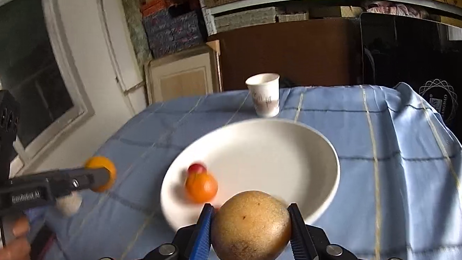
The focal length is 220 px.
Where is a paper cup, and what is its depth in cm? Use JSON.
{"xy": [264, 95], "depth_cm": 44.6}
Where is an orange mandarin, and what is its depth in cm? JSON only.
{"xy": [201, 186], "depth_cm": 27.6}
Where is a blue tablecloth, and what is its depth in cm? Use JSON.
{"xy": [408, 196], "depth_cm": 21.9}
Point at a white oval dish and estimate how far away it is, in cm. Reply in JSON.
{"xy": [285, 147], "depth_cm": 35.9}
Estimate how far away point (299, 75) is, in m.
1.205
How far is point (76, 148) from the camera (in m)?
1.061
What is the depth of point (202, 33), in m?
1.301
